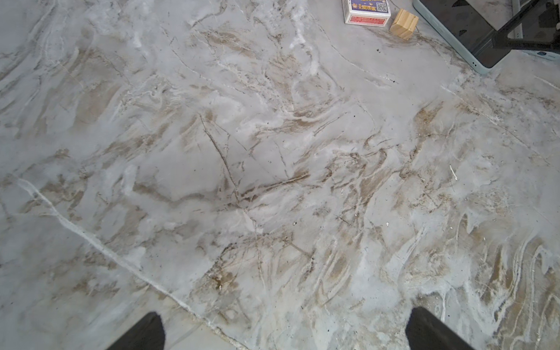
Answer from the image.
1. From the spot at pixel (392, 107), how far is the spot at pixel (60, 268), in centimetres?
38.9 cm
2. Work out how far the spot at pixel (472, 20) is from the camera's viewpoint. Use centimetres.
37.6 cm
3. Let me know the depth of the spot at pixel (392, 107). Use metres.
0.322 m
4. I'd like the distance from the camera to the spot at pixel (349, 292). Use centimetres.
24.6 cm
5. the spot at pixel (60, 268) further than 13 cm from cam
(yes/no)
yes
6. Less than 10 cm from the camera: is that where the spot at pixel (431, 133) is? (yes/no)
no
